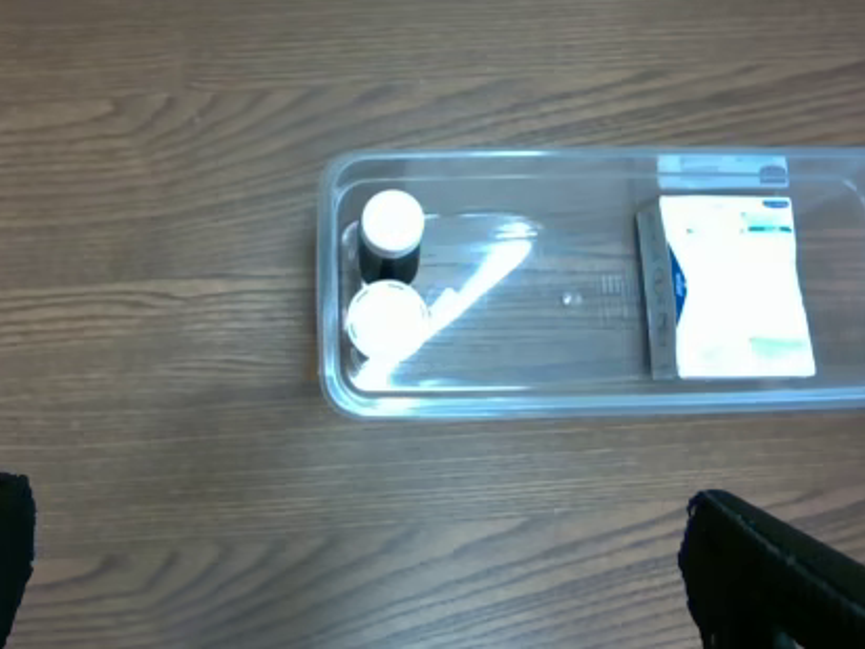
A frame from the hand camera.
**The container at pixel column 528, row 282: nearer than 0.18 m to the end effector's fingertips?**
nope

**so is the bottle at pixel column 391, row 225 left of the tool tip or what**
nope

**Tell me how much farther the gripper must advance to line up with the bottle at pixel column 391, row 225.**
8.8 in

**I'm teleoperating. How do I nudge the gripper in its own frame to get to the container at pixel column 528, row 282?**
4.3 in to the right, 4.9 in down, 12.5 in forward

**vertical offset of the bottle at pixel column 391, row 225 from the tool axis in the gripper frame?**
1.9 in down

